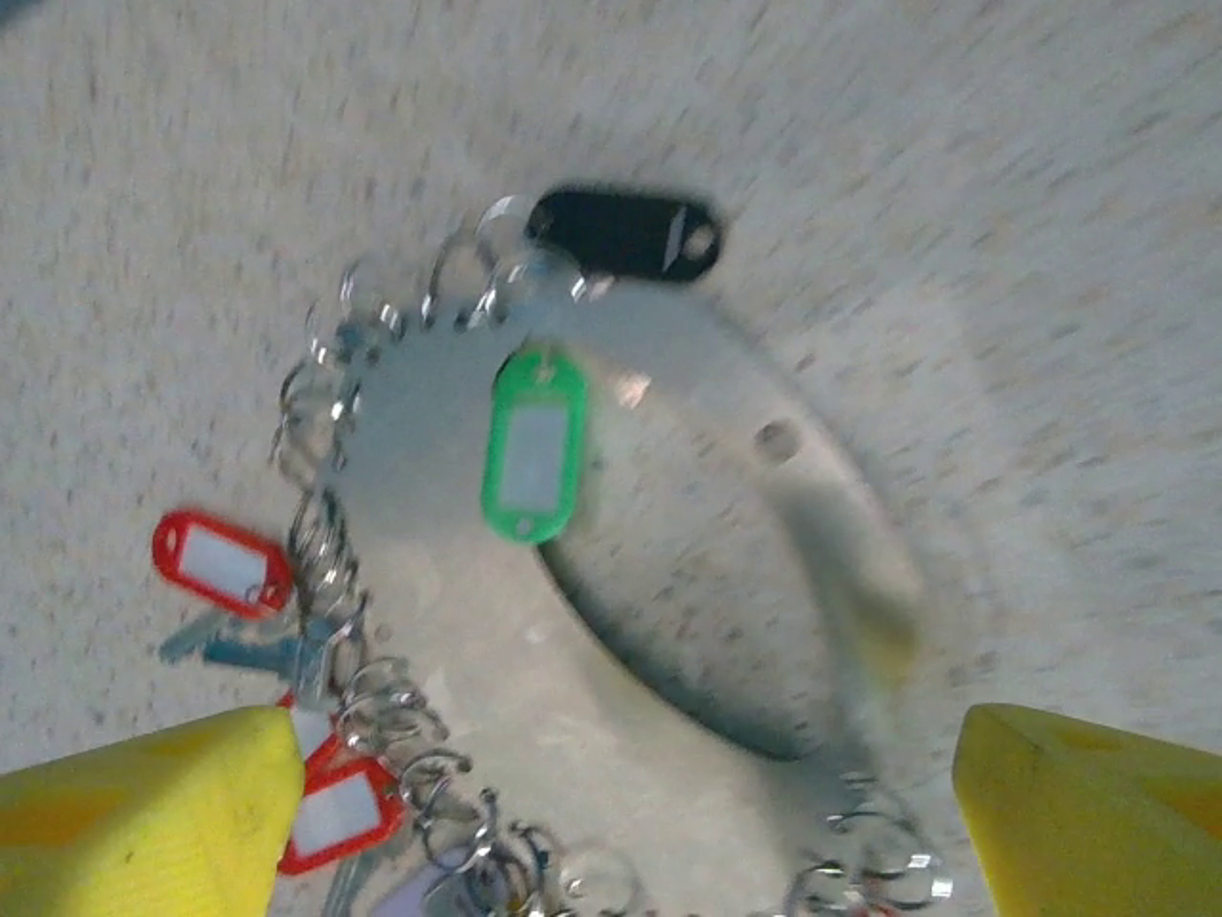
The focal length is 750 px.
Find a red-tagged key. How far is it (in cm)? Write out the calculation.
Pixel: (205, 554)
Opposite edges: (205, 597), (240, 527)
Apparent size = sqrt((240 - 205)^2 + (597 - 527)^2) = 78 px
Actual size: about 2.3 cm
Distance = focal length * actual size / apparent size = 750 * 2.3 / 78 = 22.1 cm
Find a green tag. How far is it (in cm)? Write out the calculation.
Pixel: (531, 467)
Opposite edges: (524, 540), (546, 351)
Apparent size = sqrt((546 - 524)^2 + (540 - 351)^2) = 190 px
Actual size: about 4.7 cm
Distance = focal length * actual size / apparent size = 750 * 4.7 / 190 = 18.6 cm
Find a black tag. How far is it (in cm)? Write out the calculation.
Pixel: (621, 230)
Opposite edges: (529, 223), (721, 241)
Apparent size = sqrt((721 - 529)^2 + (241 - 223)^2) = 193 px
Actual size: about 4.8 cm
Distance = focal length * actual size / apparent size = 750 * 4.8 / 193 = 18.7 cm
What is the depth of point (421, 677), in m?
0.195
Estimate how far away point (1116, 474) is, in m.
0.156
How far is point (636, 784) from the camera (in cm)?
18.0
